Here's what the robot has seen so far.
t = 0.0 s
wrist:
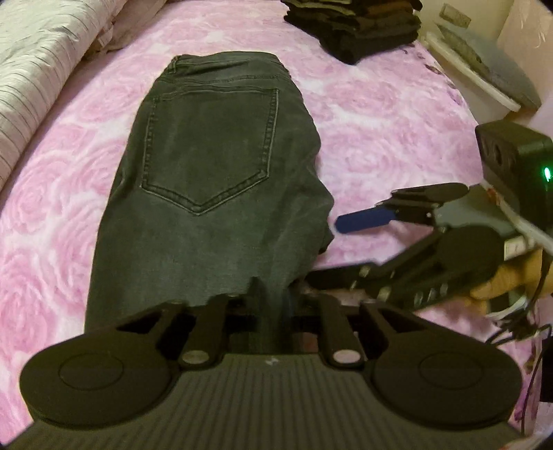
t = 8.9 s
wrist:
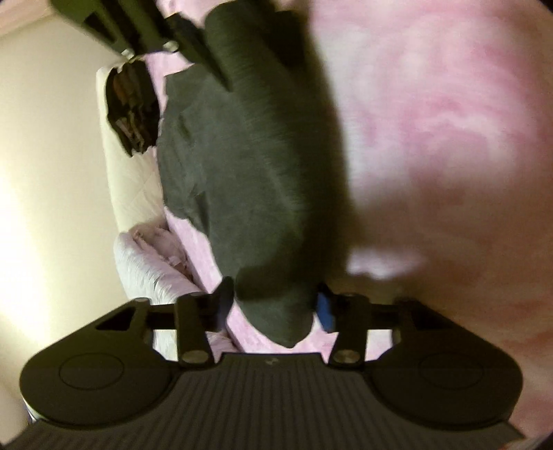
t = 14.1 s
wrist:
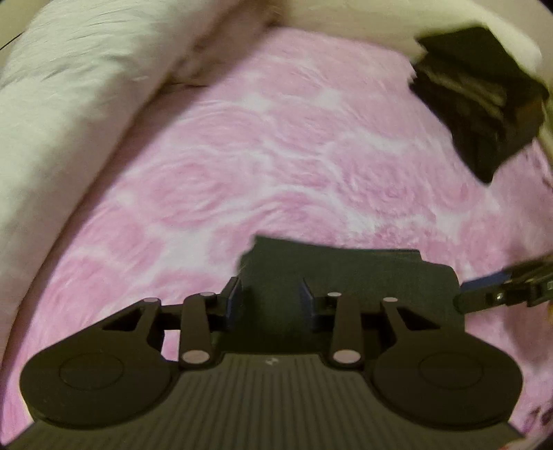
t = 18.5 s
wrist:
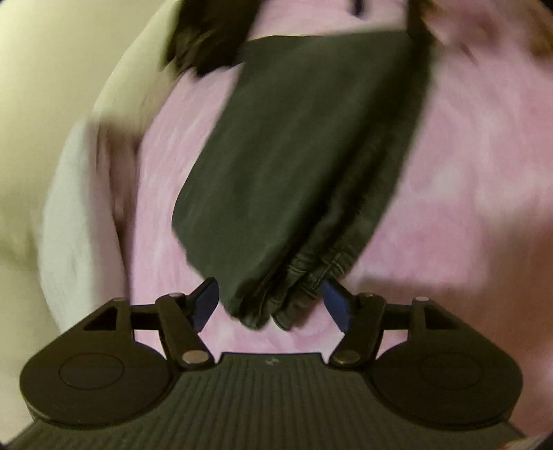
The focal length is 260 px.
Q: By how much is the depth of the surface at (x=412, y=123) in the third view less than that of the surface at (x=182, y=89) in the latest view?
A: 12.8 inches.
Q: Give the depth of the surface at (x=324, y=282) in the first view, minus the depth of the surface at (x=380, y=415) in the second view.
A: 6.2 inches.
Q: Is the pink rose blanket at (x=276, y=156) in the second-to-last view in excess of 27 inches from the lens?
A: No.
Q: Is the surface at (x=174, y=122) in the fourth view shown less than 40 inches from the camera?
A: Yes.
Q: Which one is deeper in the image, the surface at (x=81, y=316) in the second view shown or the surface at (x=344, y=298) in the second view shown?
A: The surface at (x=81, y=316) in the second view shown.
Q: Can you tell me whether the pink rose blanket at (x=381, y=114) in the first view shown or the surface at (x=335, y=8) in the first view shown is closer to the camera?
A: The pink rose blanket at (x=381, y=114) in the first view shown.
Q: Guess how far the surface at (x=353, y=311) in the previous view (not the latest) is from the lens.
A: 3.4 inches.
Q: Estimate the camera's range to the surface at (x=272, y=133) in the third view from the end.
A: 4.1 inches.
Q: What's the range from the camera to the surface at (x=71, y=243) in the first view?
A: 8.1 inches.
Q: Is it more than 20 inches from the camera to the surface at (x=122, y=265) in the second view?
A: Yes.
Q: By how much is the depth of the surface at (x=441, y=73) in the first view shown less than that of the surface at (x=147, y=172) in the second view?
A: 24.1 inches.
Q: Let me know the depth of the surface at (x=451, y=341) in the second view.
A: 2.2 inches.
